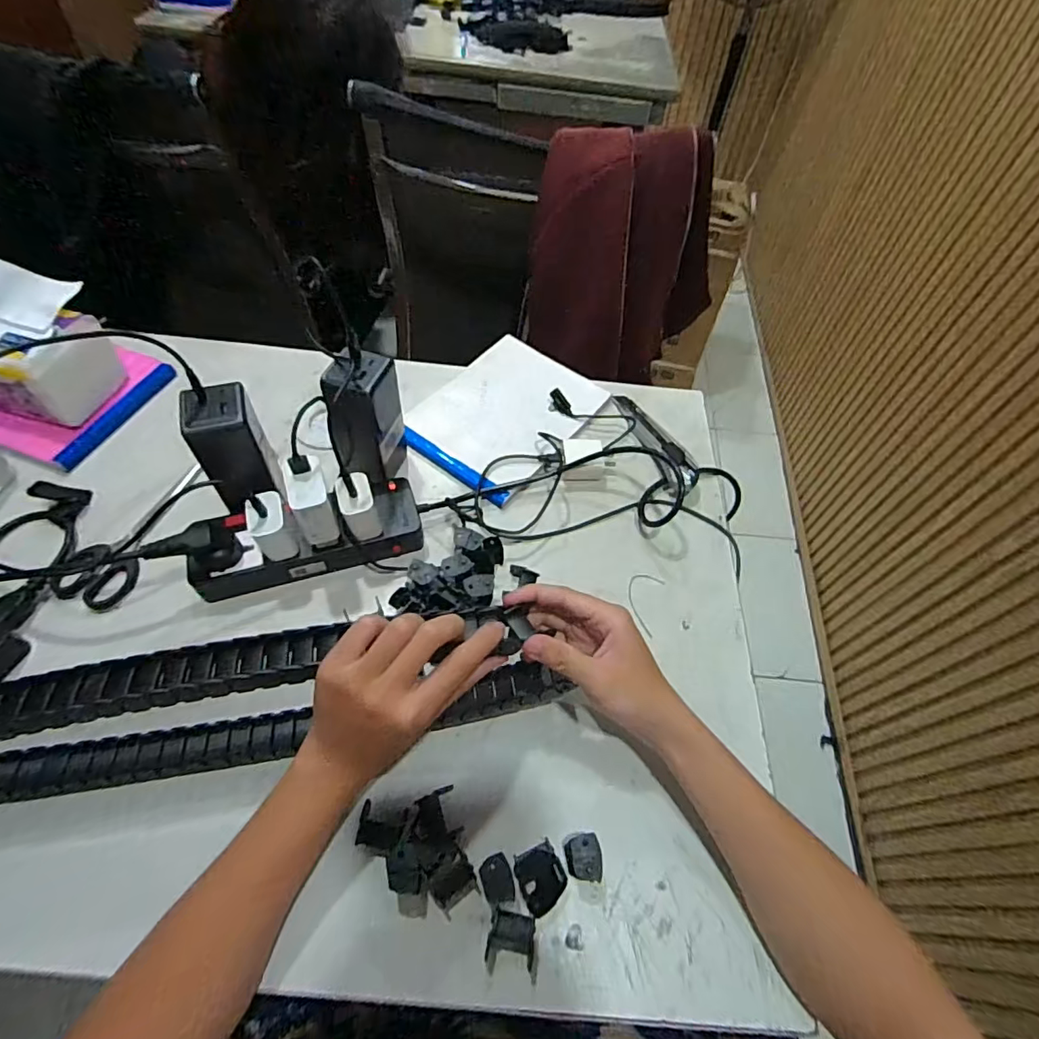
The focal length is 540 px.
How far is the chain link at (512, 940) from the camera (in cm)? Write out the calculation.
Endpoints: (496, 907), (533, 981)
Real size ≈ 5.3 cm
Size in pixels = √((533 − 496)² + (981 − 907)²) = 83 px
Distance from the camera = focal length × real size / size in pixels = 540 × 5.3 / 83 = 34.5 cm
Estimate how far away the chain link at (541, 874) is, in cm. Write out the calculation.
Endpoints: (520, 854), (551, 909)
Real size ≈ 4.4 cm
Size in pixels = √((551 − 520)² + (909 − 854)²) = 63 px
Distance from the camera = focal length × real size / size in pixels = 540 × 4.4 / 63 = 37.7 cm
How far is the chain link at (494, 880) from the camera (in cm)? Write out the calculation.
Endpoints: (492, 855), (504, 905)
Real size ≈ 3.5 cm
Size in pixels = √((504 − 492)² + (905 − 855)²) = 51 px
Distance from the camera = focal length × real size / size in pixels = 540 × 3.5 / 51 = 37.1 cm
